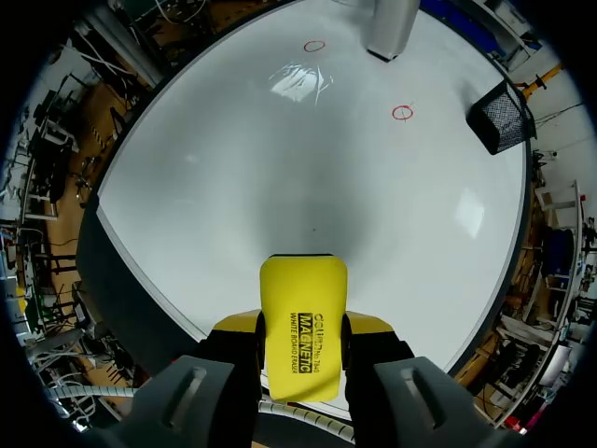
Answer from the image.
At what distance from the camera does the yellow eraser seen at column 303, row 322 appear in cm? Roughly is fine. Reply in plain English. Looking through the camera, the yellow eraser seen at column 303, row 322 is about 9 cm away.
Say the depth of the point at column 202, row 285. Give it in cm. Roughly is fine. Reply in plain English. From where the picture was taken, the point at column 202, row 285 is about 17 cm away.
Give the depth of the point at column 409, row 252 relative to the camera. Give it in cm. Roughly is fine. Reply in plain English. The distance between the lens and the point at column 409, row 252 is 17 cm.
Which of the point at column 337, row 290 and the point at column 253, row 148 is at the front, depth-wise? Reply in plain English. In this photo, of the point at column 337, row 290 and the point at column 253, row 148, the one closer to the camera is the point at column 337, row 290.
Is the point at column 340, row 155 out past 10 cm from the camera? yes
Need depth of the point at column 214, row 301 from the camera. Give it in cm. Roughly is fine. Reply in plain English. The depth of the point at column 214, row 301 is 17 cm.
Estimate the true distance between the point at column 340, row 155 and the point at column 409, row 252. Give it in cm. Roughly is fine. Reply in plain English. The vector from the point at column 340, row 155 to the point at column 409, row 252 has a length of 12 cm.
